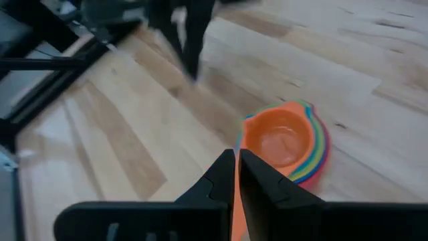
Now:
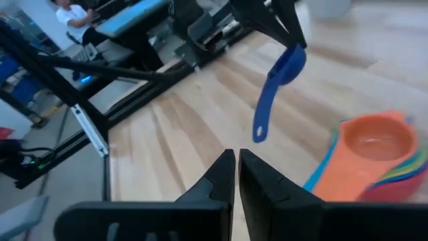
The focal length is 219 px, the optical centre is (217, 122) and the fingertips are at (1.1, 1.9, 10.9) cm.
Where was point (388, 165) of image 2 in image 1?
[286, 171]
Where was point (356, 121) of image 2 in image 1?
[260, 117]
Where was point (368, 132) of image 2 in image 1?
[272, 128]
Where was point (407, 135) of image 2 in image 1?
[306, 131]
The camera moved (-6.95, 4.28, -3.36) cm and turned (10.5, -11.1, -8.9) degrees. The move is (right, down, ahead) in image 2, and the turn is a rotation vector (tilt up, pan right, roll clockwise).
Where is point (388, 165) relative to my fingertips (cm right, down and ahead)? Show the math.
In image 1: (286, 171)
Lens distortion: small
With the camera's turn undone = (286, 171) rotated by (-10.5, 11.1, 8.9) degrees = (330, 238)
Parallax in y = 238 - 165 = 73 px
Pixels from centre = 238 - 122 = 116 px
Depth = (focal length × move down - pixels from centre × move ahead) / parallax = (219 × 4.28 - 116 × (-3.36)) / 73 = (937.32 - (-389.76)) / 73 = 1327.08 / 73 = 18.2 cm
Right of the camera ≈ 14.5 cm
Down from the camera ≈ 3.6 cm
Offset = (right, down, depth) - fingertips = (14.5, 3.6, 18.2) - (1.1, 1.9, 10.9) = (13.4, 1.7, 7.3) cm
Would the fingertips close on that exact spot? no
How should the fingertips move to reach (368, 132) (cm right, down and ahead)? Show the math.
In image 1: (272, 128)
Lens distortion: small
With the camera's turn undone = (272, 128) rotated by (-10.5, 11.1, 8.9) degrees = (317, 184)
Parallax in y = 184 - 132 = 52 px
Pixels from centre = 184 - 122 = 62 px
Depth = (focal length × move down - pixels from centre × move ahead) / parallax = (219 × 4.28 - 62 × (-3.36)) / 52 = (937.32 - (-208.32)) / 52 = 1145.64 / 52 = 22.0 cm
Right of the camera ≈ 15.5 cm
Down from the camera ≈ 1.0 cm
Offset = (right, down, depth) - fingertips = (15.5, 1.0, 22.0) - (1.1, 1.9, 10.9) = (14.4, -0.9, 11.1) cm
Would the fingertips close on that exact spot? no
